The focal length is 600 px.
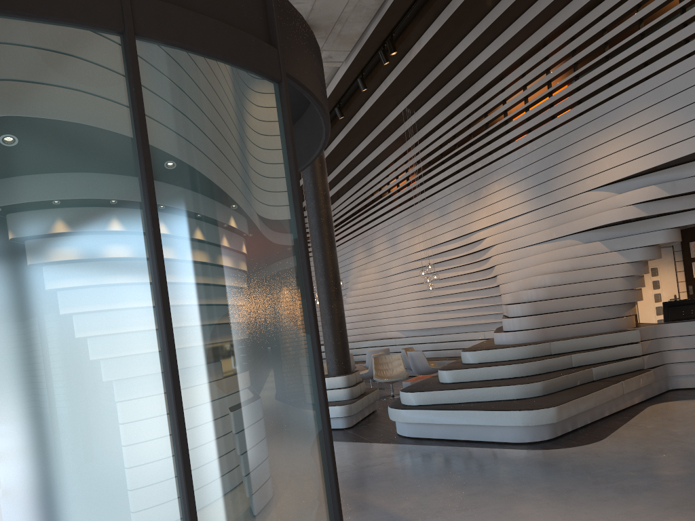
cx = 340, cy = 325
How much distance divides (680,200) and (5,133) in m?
7.87

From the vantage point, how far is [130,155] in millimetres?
1682

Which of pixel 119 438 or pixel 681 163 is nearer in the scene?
pixel 119 438

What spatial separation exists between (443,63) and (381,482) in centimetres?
779

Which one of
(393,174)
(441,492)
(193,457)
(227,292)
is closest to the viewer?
(193,457)

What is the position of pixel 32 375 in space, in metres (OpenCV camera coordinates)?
(-0.78, 0.13, 1.51)

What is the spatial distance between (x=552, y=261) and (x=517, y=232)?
1.24 meters

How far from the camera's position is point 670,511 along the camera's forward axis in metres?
3.90

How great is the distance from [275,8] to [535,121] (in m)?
8.05

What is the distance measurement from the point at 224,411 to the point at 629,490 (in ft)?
12.2

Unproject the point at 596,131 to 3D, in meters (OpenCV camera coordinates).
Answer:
(3.45, -2.61, 8.08)

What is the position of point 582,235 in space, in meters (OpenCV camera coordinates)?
(3.47, -1.28, 8.57)

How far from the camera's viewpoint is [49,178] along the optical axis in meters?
1.56

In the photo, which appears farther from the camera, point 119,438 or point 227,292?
point 227,292

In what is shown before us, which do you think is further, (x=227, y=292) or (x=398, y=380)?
(x=398, y=380)

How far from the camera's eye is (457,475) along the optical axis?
5.37 meters

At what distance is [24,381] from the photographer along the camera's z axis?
4.94 feet

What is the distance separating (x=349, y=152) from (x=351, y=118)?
2070 mm

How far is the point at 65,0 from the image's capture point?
5.21 feet

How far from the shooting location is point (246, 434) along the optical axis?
1.87 meters

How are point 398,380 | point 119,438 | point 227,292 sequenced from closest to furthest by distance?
point 119,438 → point 227,292 → point 398,380

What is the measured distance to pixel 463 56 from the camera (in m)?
9.88

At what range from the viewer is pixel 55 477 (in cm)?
152
